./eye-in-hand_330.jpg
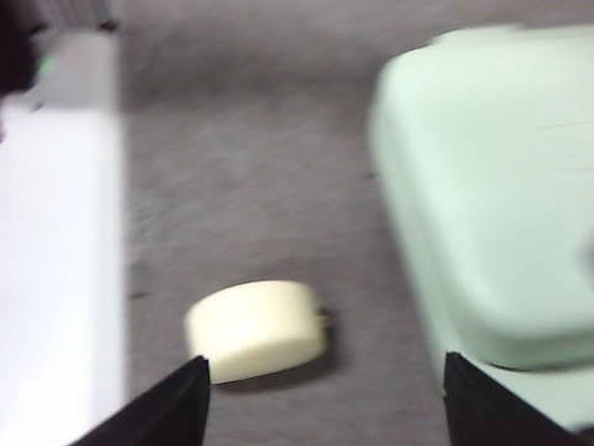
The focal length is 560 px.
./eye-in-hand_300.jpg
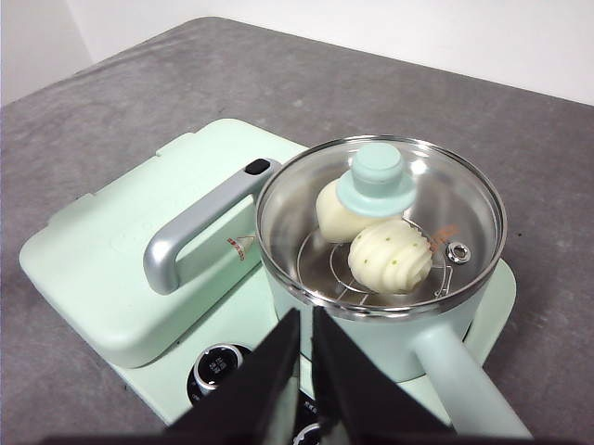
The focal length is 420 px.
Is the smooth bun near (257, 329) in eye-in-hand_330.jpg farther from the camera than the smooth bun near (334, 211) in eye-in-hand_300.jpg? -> no
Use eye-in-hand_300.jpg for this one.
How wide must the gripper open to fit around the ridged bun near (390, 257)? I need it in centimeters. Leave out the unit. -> 5.4
